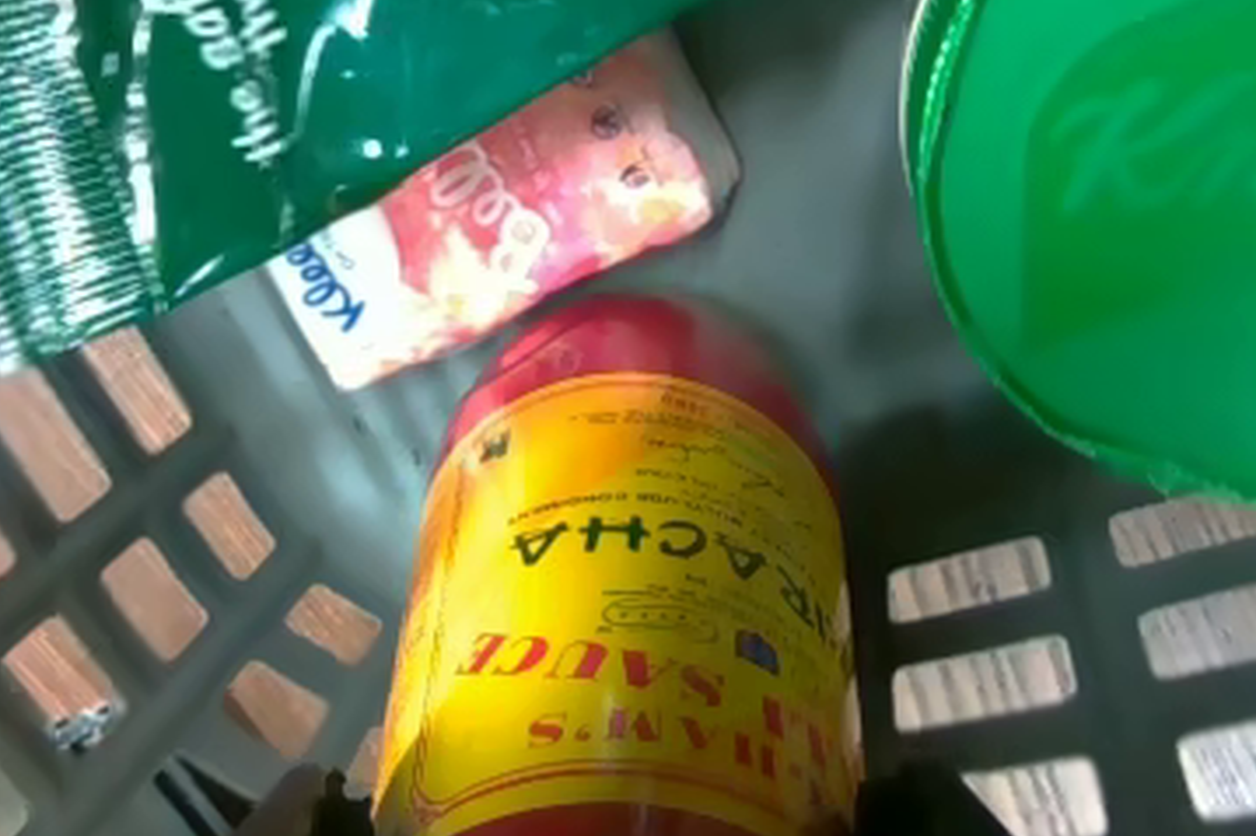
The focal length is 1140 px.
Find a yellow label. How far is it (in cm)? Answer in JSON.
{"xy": [628, 641], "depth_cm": 9.6}
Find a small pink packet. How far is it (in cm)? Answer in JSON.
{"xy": [596, 176], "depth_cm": 16.4}
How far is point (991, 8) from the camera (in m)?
0.092
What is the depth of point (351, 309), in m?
0.184
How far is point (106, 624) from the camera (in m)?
0.187
